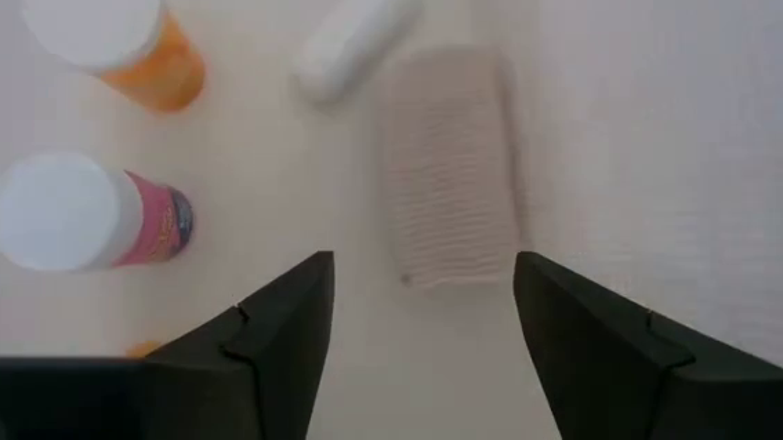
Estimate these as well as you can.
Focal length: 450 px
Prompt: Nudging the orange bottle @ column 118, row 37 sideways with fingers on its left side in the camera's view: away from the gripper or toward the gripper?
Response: toward the gripper

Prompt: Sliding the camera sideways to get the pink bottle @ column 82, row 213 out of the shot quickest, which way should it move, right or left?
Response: right

